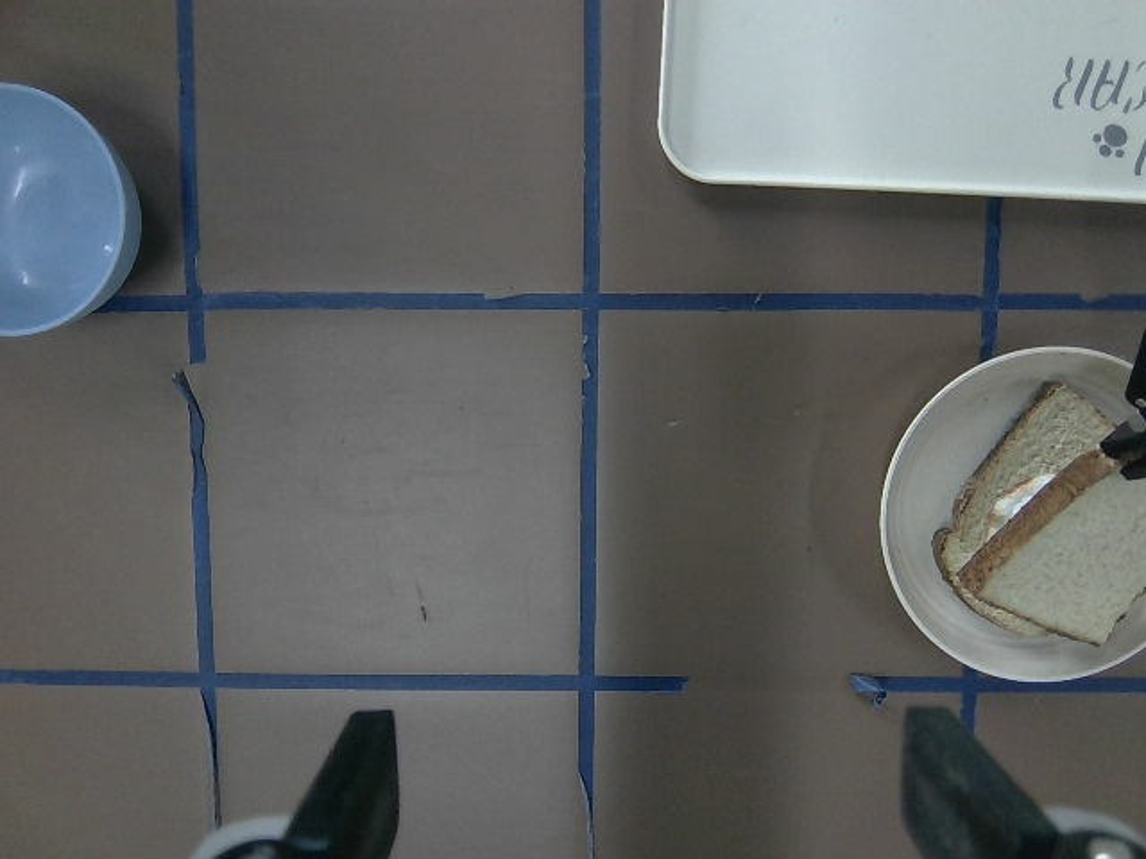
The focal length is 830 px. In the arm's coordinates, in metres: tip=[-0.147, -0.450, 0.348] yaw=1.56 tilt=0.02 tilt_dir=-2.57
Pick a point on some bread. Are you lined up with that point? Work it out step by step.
Bread: at (1060, 425)
Where the gripper would land: (605, 476)
Error right in the image ≈ 0.267 m
Error up in the image ≈ 0.032 m
Image right, in the arm's axes = (cos(yaw), sin(yaw)) = (cos(1.56), sin(1.56)) = (0.011, 1.000)
Image up, in the arm's axes = (-sin(yaw), cos(yaw)) = (-1.000, 0.011)
Move = error right × image right + error up × image up = 0.267 × (0.011, 1.000) + 0.032 × (-1.000, 0.011) = (-0.029, 0.267) m
Target = tip + move = (-0.147, -0.450) + (-0.029, 0.267) = (-0.176, -0.183) m
Distance to move = √((-0.029)² + 0.267²) = 0.269 m
Lined up (within 0.02 m)? 0.269 ≥ 0.02, so no
